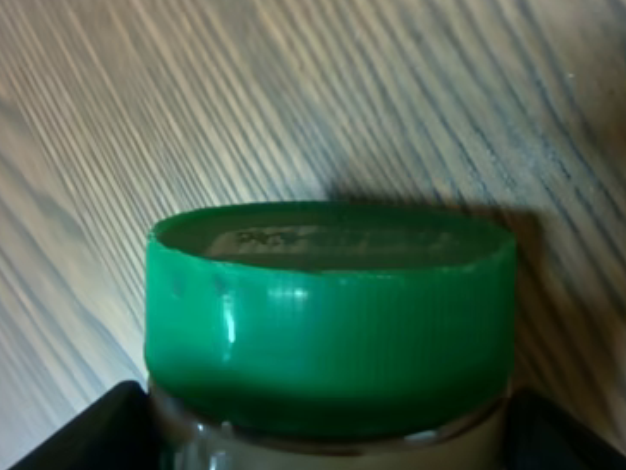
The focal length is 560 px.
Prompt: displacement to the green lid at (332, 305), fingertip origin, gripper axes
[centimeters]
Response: 0.1 left, then 2.9 up, then 1.0 back

